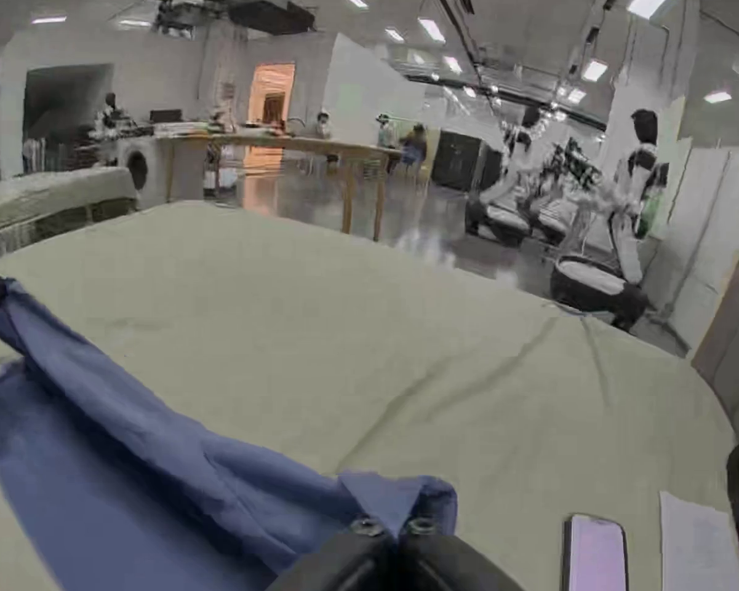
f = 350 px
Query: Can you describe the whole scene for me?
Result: A gripper is at the edge of a large surface with a pale greenish-beige cover, where blue cloth, a phone and a white sheet lie. Beyond it is a big indoor space with a shiny floor, a long wooden table, a few people in the distance and several robot-like machines on the right. Bright lights run along the ceiling.
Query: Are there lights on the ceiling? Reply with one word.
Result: Yes
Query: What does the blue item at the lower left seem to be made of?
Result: It seems to be made of soft, foldable fabric.
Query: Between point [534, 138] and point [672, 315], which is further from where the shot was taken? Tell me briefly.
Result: My answer is point [534, 138].
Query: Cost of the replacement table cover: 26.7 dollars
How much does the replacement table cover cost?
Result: 26.7 dollars
